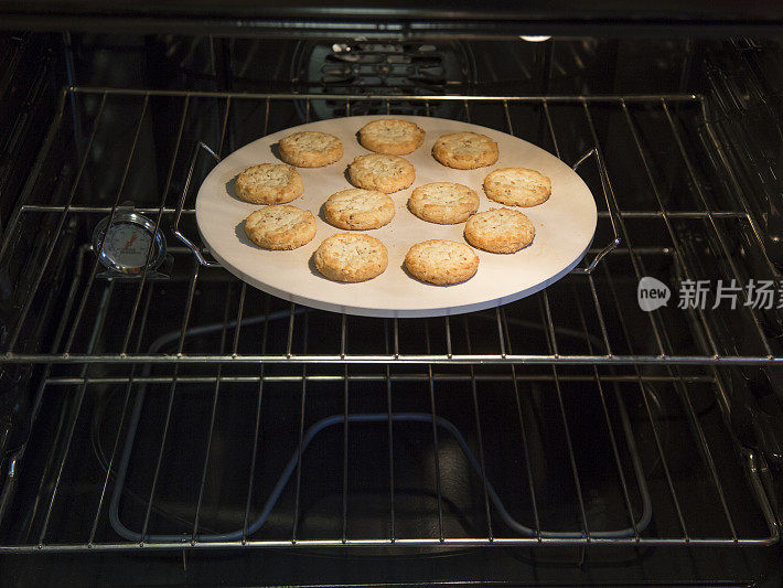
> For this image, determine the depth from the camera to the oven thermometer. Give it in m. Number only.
1.33
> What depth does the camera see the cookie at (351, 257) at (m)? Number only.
1.16
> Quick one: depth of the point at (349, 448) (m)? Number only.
1.31
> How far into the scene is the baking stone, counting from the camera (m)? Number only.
1.24
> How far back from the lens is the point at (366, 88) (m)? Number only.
1.38
